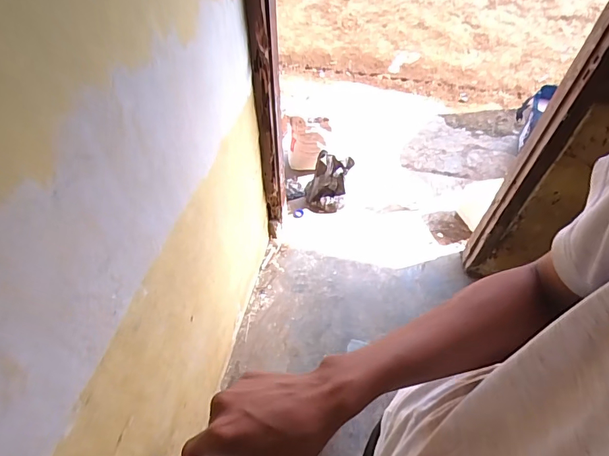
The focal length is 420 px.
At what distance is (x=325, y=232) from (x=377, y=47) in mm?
1559

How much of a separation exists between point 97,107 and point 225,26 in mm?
434

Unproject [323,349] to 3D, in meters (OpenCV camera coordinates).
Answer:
(0.069, 0.434, 1.486)

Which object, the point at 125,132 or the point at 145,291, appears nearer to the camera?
the point at 125,132

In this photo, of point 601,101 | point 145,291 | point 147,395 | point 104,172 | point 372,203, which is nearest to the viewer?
point 104,172

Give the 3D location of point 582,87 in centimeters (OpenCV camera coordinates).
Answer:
(68.3, -34.5, 102.5)

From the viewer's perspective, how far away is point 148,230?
0.755 meters

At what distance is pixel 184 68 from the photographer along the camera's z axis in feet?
2.470

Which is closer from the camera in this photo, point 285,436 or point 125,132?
point 285,436

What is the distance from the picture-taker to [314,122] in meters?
1.766

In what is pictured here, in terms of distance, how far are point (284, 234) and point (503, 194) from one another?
0.839 meters

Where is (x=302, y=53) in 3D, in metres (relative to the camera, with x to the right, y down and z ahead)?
(-0.014, -1.061, 2.526)

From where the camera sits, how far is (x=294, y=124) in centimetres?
178.6

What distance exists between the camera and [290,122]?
1.781m

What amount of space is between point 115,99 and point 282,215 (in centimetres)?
115.1

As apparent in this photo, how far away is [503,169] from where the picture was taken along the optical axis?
2.078 m

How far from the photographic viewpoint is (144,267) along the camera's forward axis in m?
0.753

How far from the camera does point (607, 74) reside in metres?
0.996

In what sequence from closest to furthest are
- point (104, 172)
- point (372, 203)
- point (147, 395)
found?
point (104, 172) < point (147, 395) < point (372, 203)

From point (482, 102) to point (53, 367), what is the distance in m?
2.570

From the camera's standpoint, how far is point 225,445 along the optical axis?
1.018 feet

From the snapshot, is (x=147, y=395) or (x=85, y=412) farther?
(x=147, y=395)

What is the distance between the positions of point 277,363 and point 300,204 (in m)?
0.713
